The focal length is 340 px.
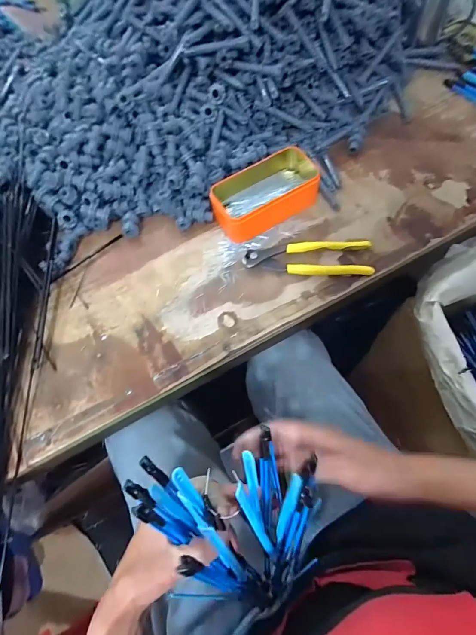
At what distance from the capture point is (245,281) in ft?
1.47

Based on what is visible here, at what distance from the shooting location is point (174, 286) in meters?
0.45

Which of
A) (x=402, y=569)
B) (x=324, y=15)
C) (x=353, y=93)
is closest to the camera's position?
(x=402, y=569)

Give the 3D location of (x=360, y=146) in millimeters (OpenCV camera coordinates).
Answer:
(184, -256, 503)

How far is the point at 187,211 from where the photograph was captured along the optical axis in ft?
1.58

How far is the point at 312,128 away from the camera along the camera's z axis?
1.680 feet

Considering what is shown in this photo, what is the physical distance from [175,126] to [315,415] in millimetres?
443

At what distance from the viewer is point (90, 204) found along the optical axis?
0.47 meters

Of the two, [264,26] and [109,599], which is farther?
[264,26]

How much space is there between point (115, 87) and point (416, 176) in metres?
0.46

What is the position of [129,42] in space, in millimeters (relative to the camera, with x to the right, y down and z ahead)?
(-157, -399, 487)

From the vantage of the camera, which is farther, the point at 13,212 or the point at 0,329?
the point at 13,212

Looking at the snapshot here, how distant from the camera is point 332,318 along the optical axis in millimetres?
1013

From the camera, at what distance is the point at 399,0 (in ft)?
1.64

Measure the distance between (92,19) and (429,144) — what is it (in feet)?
1.81

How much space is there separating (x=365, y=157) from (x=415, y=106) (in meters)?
0.14

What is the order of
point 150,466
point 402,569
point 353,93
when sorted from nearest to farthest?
1. point 150,466
2. point 402,569
3. point 353,93

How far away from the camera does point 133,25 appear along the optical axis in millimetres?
486

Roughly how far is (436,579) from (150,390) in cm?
39.0

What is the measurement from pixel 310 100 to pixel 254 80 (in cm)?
9.2

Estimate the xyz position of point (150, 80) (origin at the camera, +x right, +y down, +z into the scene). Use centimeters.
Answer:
(-12.5, -33.9, 48.0)

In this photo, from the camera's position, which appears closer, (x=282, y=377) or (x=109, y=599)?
(x=109, y=599)

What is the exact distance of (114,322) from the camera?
440 mm
